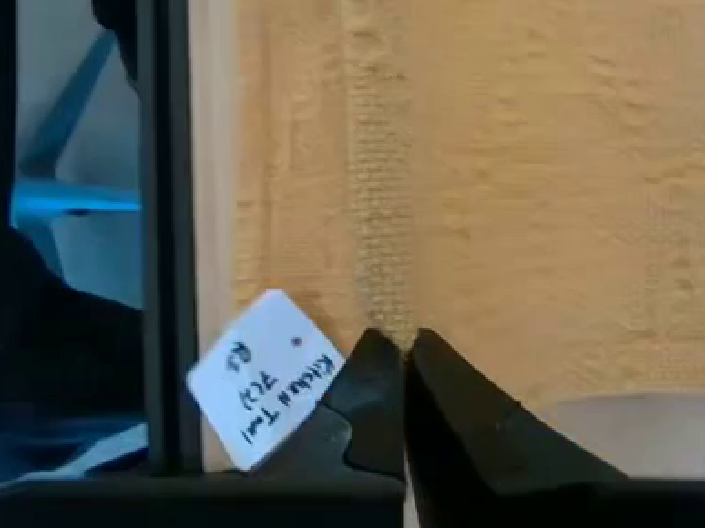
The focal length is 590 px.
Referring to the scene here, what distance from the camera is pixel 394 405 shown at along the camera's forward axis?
0.074 meters

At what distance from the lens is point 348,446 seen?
0.207 ft

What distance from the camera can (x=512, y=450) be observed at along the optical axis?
2.50 inches

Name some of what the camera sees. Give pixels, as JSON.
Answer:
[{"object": "white label", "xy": [263, 379]}]

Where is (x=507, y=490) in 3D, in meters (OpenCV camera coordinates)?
(0.015, 0.022, 0.059)

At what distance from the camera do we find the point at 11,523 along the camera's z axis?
34 millimetres

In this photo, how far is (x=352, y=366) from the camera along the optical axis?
0.280 ft

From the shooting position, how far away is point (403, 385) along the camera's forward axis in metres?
0.081

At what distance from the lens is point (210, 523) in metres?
0.035

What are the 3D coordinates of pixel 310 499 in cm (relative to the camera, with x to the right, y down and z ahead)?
(-0.2, 1.4, 3.5)

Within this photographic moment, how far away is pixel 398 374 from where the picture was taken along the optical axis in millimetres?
84
